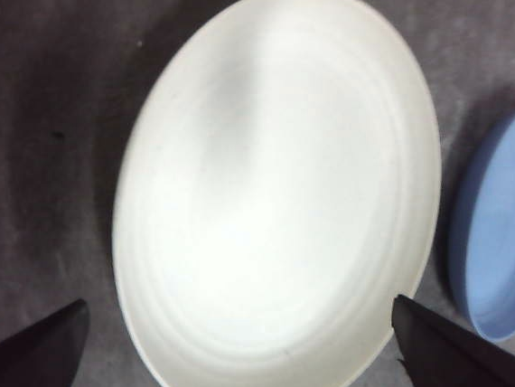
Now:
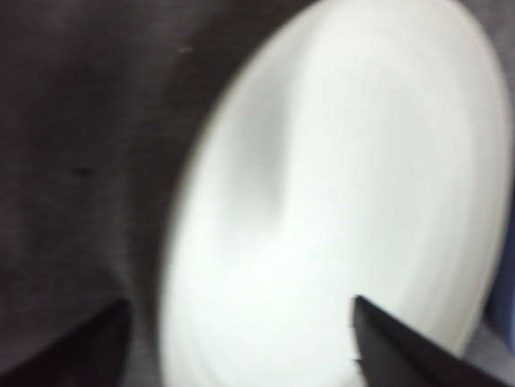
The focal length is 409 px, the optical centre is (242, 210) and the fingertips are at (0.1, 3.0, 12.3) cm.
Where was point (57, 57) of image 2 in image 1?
[37, 47]
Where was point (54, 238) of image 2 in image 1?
[35, 186]
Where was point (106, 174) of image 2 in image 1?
[76, 137]
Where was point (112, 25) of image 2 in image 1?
[80, 24]
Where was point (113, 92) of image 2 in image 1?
[82, 75]
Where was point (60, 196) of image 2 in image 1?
[40, 153]
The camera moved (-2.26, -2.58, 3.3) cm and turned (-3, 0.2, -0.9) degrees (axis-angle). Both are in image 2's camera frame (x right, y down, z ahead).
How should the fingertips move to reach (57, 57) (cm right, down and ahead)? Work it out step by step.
Same point in image 1: (37, 47)
Lens distortion: small
Corrected for the turn = (37, 47) rotated by (3, -0.2, 0.9) degrees = (33, 18)
Disparity in y = 18 - 57 = -39 px
Pixels from centre = 18 - 210 = -192 px
Depth = (focal length * move down - pixels from centre * move ahead) / disparity = (409 * (-2.58) - (-192) * 3.3) / (-39) = (-1055.22 - (-633.6)) / (-39) = -421.62 / (-39) = 10.8 cm
Right of the camera = (x - centre x) * depth / focal length = (57 - 242) * 10.8 / 409 = -4.9 cm
Down from the camera = (y - centre y) * depth / focal length = (57 - 210) * 10.8 / 409 = -4.0 cm
From the fingertips = (right, down, depth) - fingertips = (-4.9, -4.0, 10.8) - (0.1, 3.0, 12.3) = (-5.0, -7.0, -1.5) cm
If I closed now, would that point be between the fingertips? no
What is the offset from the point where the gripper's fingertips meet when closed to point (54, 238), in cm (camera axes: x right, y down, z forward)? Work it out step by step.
Same point in image 1: (35, 186)
Lens distortion: small
Corrected for the turn = (35, 186) rotated by (3, -0.2, 0.9) degrees = (33, 161)
Disparity in y = 161 - 238 = -77 px
Pixels from centre = 161 - 210 = -49 px
Depth = (focal length * move down - pixels from centre * move ahead) / disparity = (409 * (-2.58) - (-49) * 3.3) / (-77) = (-1055.22 - (-161.7)) / (-77) = -893.52 / (-77) = 11.6 cm
Right of the camera = (x - centre x) * depth / focal length = (54 - 242) * 11.6 / 409 = -5.3 cm
Down from the camera = (y - centre y) * depth / focal length = (238 - 210) * 11.6 / 409 = 0.8 cm
From the fingertips = (right, down, depth) - fingertips = (-5.3, 0.8, 11.6) - (0.1, 3.0, 12.3) = (-5.4, -2.2, -0.7) cm
If I closed now, would that point be between the fingertips? no
